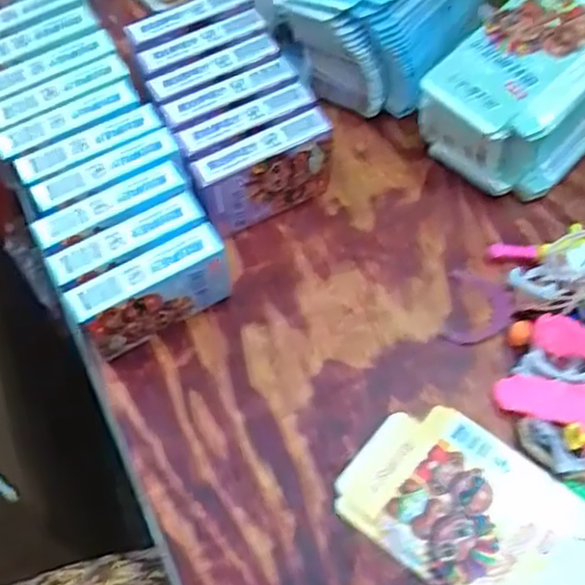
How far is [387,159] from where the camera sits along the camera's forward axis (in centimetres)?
52.8

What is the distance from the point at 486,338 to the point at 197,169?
0.697ft

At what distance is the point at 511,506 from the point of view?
401mm

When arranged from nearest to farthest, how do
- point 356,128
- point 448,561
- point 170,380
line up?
1. point 448,561
2. point 170,380
3. point 356,128

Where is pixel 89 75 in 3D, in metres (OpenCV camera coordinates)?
(-0.135, -0.143, 0.482)

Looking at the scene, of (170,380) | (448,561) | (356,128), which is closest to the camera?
(448,561)

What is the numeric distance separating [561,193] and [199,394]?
293 mm

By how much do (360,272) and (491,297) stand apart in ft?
0.287

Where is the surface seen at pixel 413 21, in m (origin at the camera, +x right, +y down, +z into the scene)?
(0.085, -0.188, 0.503)

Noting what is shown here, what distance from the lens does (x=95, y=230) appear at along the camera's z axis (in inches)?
16.70

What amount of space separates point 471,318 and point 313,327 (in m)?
0.103

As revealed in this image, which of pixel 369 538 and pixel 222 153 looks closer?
pixel 369 538

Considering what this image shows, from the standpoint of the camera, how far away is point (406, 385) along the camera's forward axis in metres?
0.444

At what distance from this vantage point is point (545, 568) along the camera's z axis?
0.386 m

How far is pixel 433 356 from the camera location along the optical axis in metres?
0.455

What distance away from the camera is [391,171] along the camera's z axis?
51.9cm

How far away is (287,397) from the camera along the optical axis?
1.459 feet

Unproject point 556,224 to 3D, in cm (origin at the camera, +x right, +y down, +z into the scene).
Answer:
(18.7, -4.8, 50.4)

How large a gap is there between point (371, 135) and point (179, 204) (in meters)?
0.180

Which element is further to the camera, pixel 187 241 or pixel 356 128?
pixel 356 128

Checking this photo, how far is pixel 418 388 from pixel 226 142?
7.72 inches

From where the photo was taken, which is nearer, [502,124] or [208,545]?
[208,545]

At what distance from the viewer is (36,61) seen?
19.28 inches
